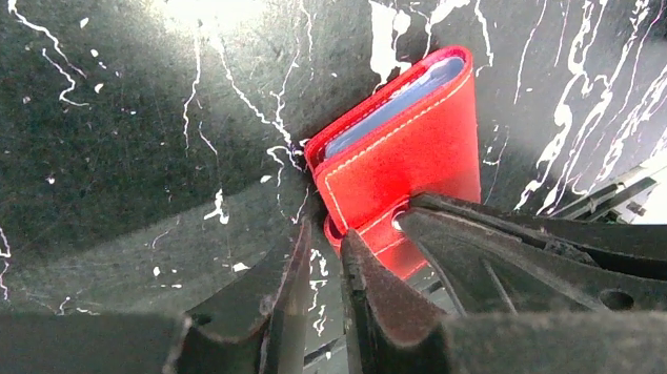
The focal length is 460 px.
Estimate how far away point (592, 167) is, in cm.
35.2
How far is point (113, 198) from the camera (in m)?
0.135
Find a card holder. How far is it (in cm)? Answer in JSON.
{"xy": [395, 151], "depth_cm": 16.9}
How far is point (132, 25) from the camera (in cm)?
11.2
